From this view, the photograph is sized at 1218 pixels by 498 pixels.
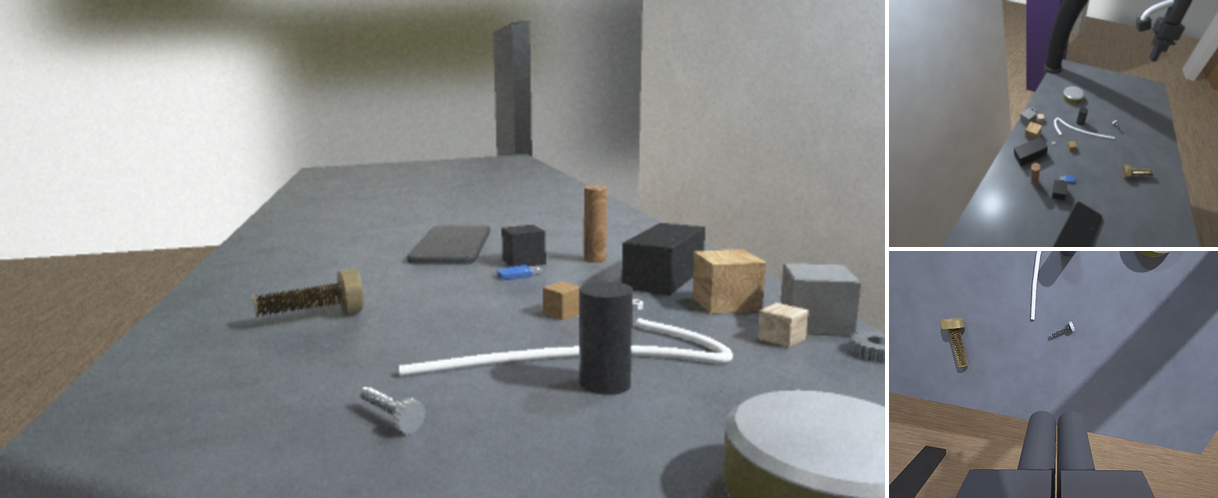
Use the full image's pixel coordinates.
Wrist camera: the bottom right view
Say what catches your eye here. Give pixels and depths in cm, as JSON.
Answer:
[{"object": "bolt", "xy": [1063, 329], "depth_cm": 33.5}]

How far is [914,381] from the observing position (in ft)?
1.305

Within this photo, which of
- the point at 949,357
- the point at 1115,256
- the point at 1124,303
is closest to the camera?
the point at 1115,256

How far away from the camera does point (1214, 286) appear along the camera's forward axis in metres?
0.311

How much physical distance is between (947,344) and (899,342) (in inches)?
3.67

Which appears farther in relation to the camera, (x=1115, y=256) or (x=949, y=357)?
(x=949, y=357)

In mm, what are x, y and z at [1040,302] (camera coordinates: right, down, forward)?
(-24, -132, 330)

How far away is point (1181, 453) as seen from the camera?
163.6cm

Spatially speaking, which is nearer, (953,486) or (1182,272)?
(1182,272)

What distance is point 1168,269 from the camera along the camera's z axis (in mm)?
304

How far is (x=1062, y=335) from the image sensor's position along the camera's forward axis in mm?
351

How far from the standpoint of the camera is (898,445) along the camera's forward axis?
5.512 feet

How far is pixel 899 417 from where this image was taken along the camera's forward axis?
1563mm

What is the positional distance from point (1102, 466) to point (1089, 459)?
1.912m

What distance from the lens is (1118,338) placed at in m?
0.350

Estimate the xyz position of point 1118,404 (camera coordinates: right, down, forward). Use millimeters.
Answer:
(145, 68, 406)

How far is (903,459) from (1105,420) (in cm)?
211.8
